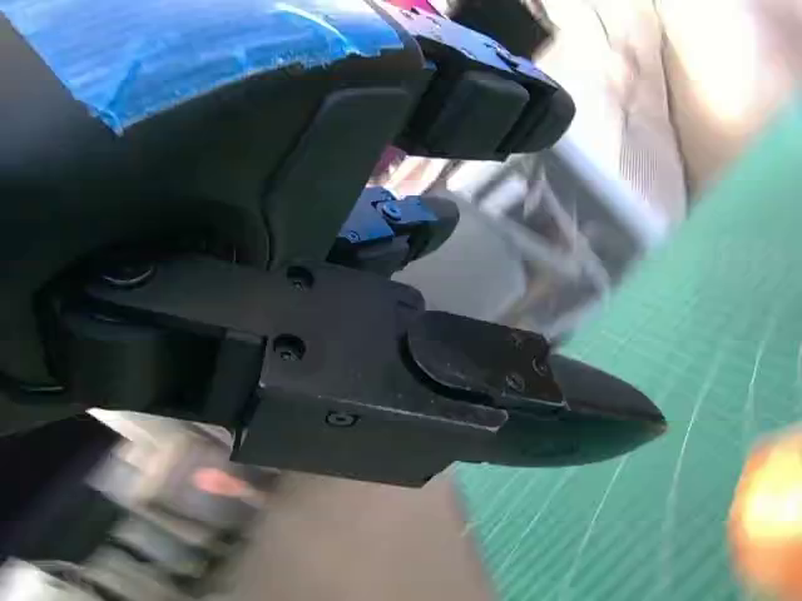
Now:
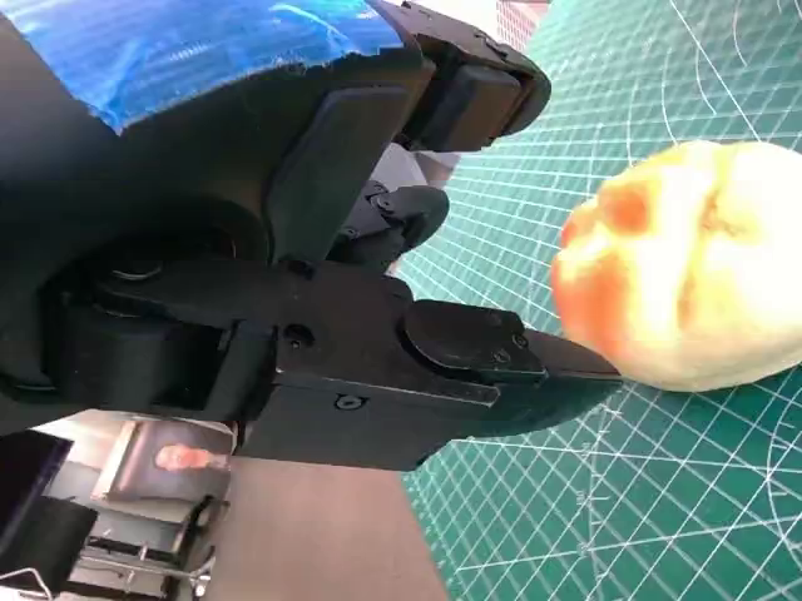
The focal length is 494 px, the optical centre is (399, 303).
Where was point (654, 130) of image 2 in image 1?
out of view
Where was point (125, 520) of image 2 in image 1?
[154, 530]
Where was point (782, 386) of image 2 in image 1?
out of view
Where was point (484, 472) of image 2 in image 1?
out of view
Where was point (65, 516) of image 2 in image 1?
[104, 511]
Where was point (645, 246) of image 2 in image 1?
out of view
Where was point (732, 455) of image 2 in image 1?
out of view
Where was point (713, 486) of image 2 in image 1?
out of view
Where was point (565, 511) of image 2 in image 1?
out of view
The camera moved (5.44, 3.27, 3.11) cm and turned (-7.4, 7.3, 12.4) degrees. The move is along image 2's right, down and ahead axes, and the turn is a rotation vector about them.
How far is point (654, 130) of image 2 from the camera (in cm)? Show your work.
Same point in image 1: out of view, so can't triangulate
Depth: about 21.9 cm
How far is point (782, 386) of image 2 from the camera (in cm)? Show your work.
Same point in image 1: out of view, so can't triangulate
Depth: about 12.8 cm
